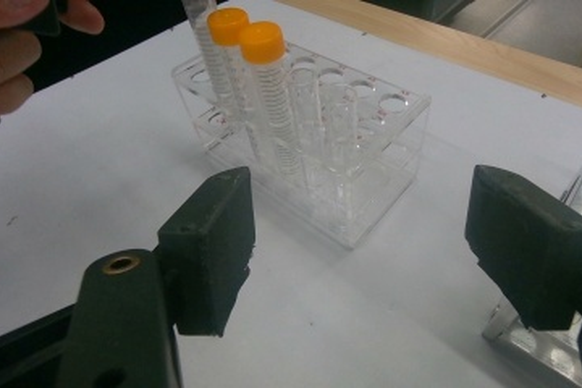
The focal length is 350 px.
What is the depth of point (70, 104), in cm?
33.8
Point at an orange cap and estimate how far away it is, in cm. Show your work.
Pixel: (261, 37)
Edges: (258, 23), (266, 63)
Span in the image = √((266 - 258)² + (63 - 23)²) = 41 px
Actual span ≈ 1.9 cm
Depth = focal length × actual span / span in the image = 350 × 1.9 / 41 = 16.2 cm
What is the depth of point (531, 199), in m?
0.08
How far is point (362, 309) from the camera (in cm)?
20.4
